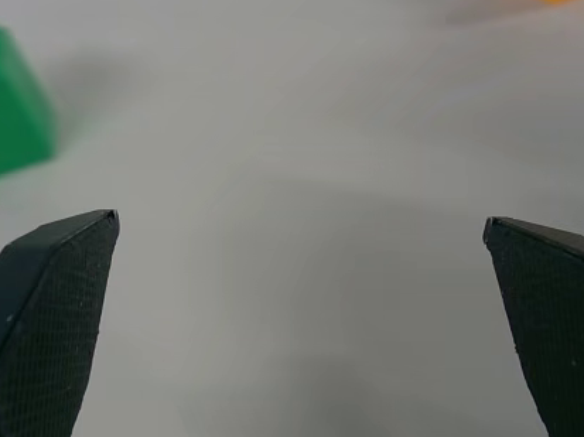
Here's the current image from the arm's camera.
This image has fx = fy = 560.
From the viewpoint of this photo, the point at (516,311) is 9.4cm away.
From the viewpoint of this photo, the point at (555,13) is 22.0cm away.
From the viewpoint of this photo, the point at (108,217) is 10.0cm away.
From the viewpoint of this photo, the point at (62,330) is 7.4cm away.
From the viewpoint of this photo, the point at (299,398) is 13.0cm away.
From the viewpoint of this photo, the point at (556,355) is 8.2cm away.
